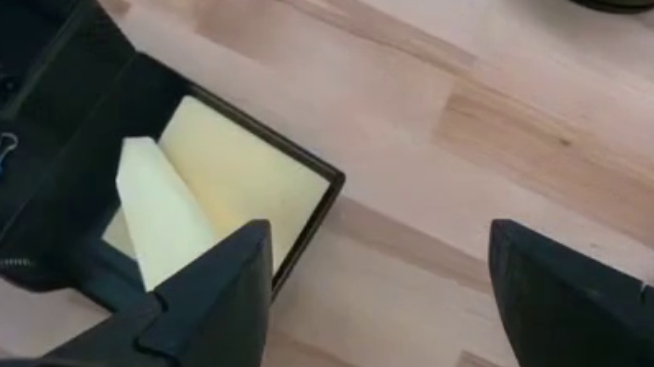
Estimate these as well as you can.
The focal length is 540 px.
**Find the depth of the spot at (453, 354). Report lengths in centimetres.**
26.7 cm

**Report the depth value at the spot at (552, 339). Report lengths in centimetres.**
8.3 cm

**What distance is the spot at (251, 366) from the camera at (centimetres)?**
8.9 cm

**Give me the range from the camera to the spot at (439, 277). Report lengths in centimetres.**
27.2 cm

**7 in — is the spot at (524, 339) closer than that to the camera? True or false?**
True

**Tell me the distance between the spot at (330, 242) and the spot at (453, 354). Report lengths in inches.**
3.2 in

